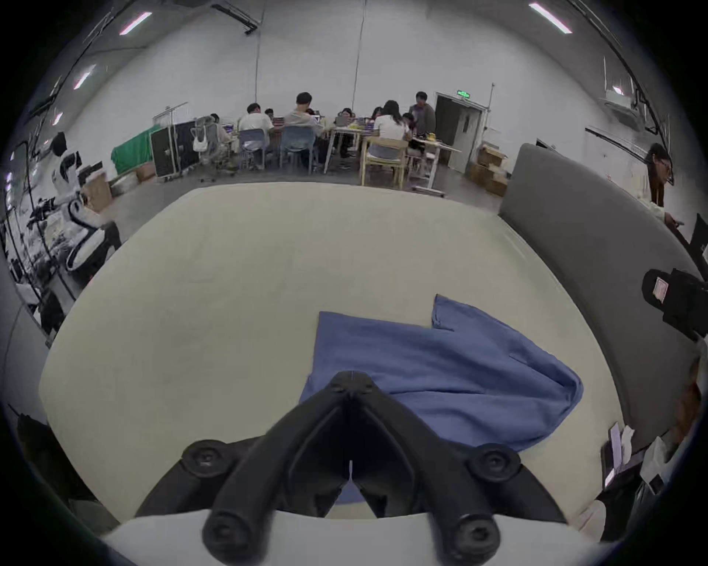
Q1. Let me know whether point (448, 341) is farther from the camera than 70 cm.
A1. No.

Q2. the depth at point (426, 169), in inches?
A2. 130.8 in.

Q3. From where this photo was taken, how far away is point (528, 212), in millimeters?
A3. 813 mm.

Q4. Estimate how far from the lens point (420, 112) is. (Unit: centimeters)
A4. 281.2 cm.

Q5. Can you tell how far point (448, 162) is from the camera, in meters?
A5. 5.635 m.

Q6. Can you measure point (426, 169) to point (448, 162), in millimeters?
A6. 3454 mm.

